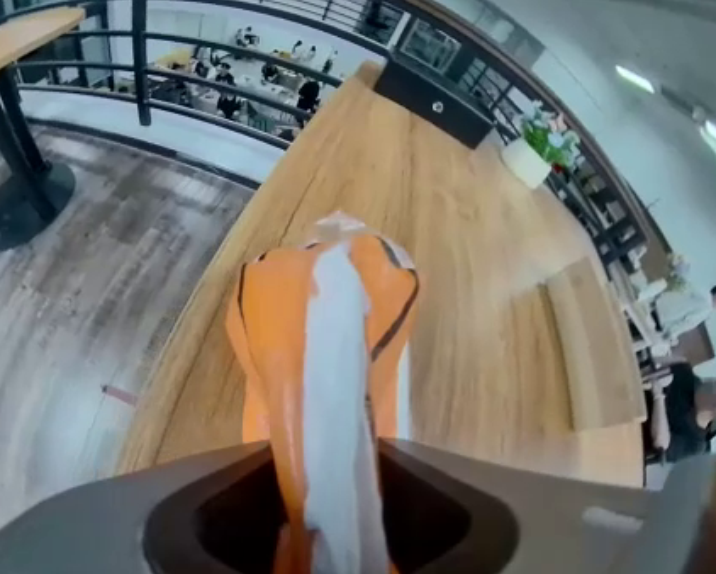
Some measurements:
Q: Estimate the camera's range to point (482, 372). I need it in centimeters.
A: 22
Q: What's the length of the vector from point (426, 101) to point (482, 372)? I need it in centimeters.
A: 49
Q: What's the range from the camera to point (335, 128)? I need it in centimeters.
A: 31
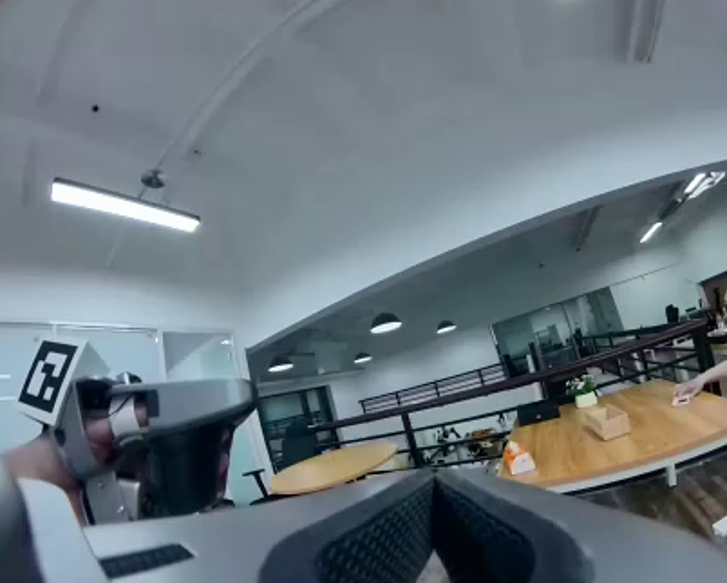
Q: Estimate the camera's range to point (595, 113). I need it in centimeters.
A: 167
Q: What's the length of the vector from point (400, 216) to point (210, 290)? I need it in centimeters.
A: 261
Q: What's the range from the camera to point (521, 281)? I need it in centimeters.
A: 626
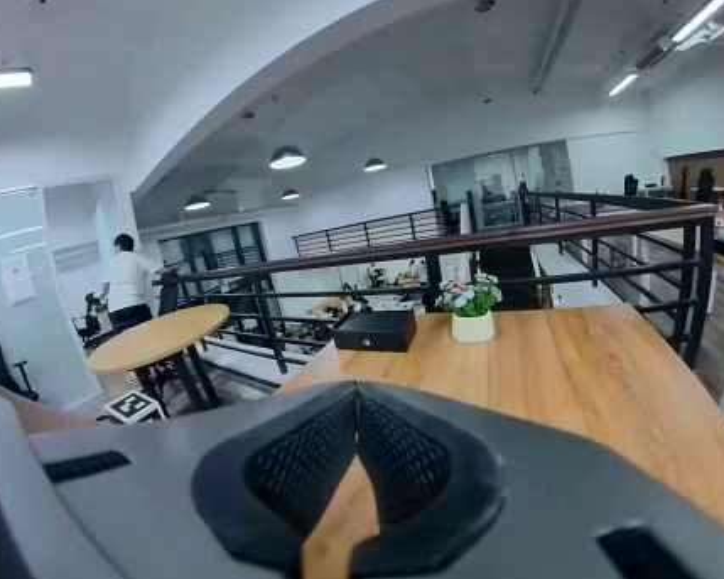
Q: Estimate the camera's range to point (481, 48). I need it in centimeters.
A: 284
Q: What's the length of the vector from point (481, 48) to point (299, 32)? I need it in centimeters.
A: 394
Q: What's the range from the camera to point (171, 291)? I need it in centimeters.
A: 209
